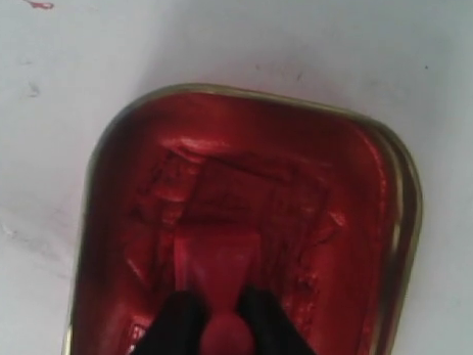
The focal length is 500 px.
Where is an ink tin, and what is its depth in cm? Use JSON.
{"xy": [406, 208], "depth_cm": 13.6}
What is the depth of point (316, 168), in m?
0.123
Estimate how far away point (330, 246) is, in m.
0.128
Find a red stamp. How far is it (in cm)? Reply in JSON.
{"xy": [215, 262], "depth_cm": 10.7}
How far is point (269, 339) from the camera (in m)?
0.093
